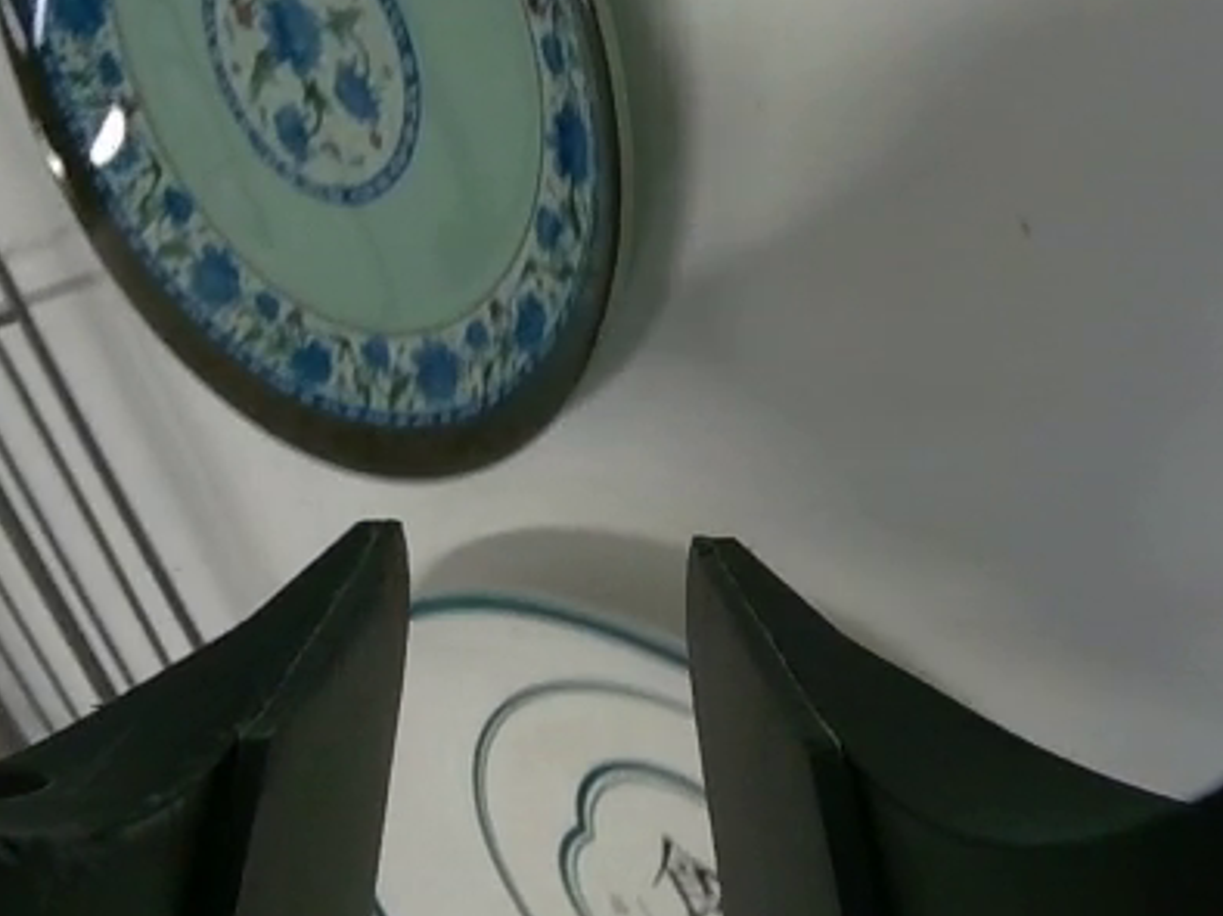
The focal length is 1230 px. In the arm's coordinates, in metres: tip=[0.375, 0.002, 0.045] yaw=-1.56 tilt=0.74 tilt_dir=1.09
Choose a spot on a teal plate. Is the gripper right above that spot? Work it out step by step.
Teal plate: pixel (305, 48)
Going straight down, the gripper lands at: (767, 382)
Offset right in the image: about -0.094 m
Offset up in the image: about 0.036 m
Image right, in the arm's axes = (cos(yaw), sin(yaw)) = (cos(-1.56), sin(-1.56)) = (0.011, -1.000)
Image up, in the arm's axes = (-sin(yaw), cos(yaw)) = (1.000, 0.011)
Move = offset right * image right + offset up * image up = -0.094 * (0.011, -1.000) + 0.036 * (1.000, 0.011) = (0.035, 0.094) m
Goal = tip + move = (0.375, 0.002) + (0.035, 0.094) = (0.410, 0.096) m
Length of the move = sqrt(0.035^2 + 0.094^2) = 0.100 m
Lined up (within 0.02 m)? 0.100 >= 0.02, so no
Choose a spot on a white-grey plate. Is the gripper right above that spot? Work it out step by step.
White-grey plate: pixel (569, 874)
Going straight down, the gripper lands at: (767, 382)
Offset right in the image: about -0.040 m
Offset up in the image: about -0.148 m
Image right, in the arm's axes = (cos(yaw), sin(yaw)) = (cos(-1.56), sin(-1.56)) = (0.011, -1.000)
Image up, in the arm's axes = (-sin(yaw), cos(yaw)) = (1.000, 0.011)
Move = offset right * image right + offset up * image up = -0.040 * (0.011, -1.000) + (-0.148) * (1.000, 0.011) = (-0.148, 0.038) m
Goal = tip + move = (0.375, 0.002) + (-0.148, 0.038) = (0.227, 0.040) m
Length of the move = sqrt((-0.148)^2 + 0.038^2) = 0.153 m
Lined up (within 0.02 m)? 0.153 >= 0.02, so no
